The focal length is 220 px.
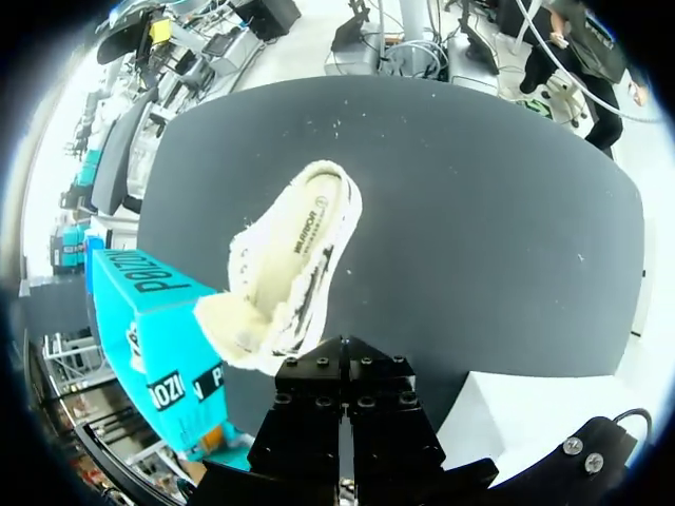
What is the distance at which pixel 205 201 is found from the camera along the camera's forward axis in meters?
0.327

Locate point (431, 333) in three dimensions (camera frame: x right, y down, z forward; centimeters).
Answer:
(10.2, 8.6, 23.4)

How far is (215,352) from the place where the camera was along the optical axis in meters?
0.304

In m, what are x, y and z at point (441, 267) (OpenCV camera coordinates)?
(0.108, 0.009, 0.231)

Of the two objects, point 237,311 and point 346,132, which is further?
point 346,132

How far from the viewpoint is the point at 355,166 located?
25.5 cm

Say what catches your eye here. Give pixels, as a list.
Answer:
- shoe (290, 263)

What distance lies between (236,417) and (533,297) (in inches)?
21.02

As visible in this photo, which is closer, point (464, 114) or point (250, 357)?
point (250, 357)

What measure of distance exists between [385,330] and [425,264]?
0.089 metres

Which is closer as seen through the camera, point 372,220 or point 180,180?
point 372,220

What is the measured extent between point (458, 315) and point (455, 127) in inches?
9.13

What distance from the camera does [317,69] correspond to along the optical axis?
1.044 meters

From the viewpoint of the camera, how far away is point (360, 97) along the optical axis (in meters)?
0.252

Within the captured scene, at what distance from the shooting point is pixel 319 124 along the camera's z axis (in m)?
0.268

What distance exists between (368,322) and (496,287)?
0.517ft

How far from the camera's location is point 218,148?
322mm

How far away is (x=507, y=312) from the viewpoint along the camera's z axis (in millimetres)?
207
